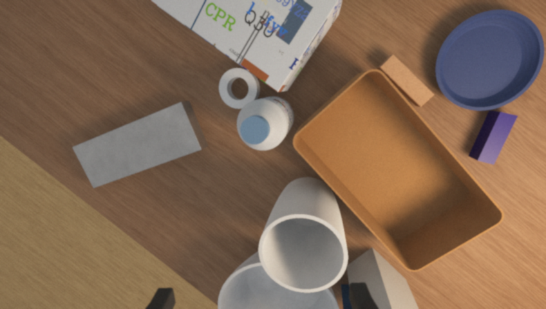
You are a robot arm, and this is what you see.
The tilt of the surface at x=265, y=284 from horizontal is 0°.
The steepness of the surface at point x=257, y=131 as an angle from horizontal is 0°.
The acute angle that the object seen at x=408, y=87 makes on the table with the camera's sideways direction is 42°.
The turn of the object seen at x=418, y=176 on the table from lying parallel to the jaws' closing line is 49°.
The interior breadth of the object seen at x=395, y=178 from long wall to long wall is 13cm.
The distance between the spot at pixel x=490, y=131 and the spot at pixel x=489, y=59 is 9cm.
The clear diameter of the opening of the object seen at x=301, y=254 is 9cm.
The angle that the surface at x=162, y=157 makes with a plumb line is 90°.
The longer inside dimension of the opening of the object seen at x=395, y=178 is 23cm.
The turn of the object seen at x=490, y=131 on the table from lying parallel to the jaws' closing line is 74°.
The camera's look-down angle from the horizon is 73°.
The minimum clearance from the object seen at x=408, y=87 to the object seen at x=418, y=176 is 1cm.
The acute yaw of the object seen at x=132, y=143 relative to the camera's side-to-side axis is 21°.
